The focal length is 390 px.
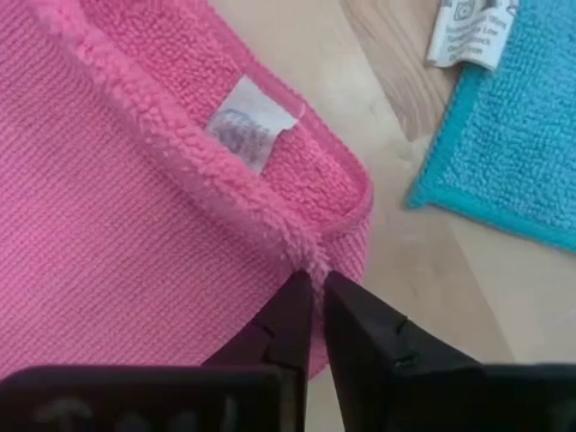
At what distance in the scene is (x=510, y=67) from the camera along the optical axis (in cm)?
10.7

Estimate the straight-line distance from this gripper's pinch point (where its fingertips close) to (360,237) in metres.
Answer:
0.018

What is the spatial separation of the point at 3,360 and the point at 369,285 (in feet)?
0.366

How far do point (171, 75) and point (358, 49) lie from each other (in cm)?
5.4

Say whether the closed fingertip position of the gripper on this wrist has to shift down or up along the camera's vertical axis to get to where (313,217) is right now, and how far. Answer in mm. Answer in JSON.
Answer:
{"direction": "up", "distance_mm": 19}

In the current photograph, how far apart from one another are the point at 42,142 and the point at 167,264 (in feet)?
0.167

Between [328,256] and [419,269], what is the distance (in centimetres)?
2.8

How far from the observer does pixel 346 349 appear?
3.07 inches

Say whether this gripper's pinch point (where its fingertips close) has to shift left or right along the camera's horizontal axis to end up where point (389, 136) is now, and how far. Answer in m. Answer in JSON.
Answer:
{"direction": "right", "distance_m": 0.021}

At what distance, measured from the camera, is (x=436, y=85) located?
0.112 m

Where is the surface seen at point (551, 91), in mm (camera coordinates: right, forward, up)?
(72, 108, 34)

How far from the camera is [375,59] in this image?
4.39 inches

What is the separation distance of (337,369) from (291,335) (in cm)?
2.4

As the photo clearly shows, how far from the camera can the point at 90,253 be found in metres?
0.115

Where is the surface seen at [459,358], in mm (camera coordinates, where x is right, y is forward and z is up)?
(26, 60, -22)

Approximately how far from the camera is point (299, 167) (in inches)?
4.40

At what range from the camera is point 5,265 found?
0.372 feet

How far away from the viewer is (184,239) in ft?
0.378

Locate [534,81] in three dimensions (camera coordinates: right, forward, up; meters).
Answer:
(0.068, 0.108, 0.037)

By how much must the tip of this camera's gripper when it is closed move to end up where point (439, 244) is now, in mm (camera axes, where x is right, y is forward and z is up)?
(36, 5, 11)

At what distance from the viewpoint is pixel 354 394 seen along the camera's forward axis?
0.074 metres
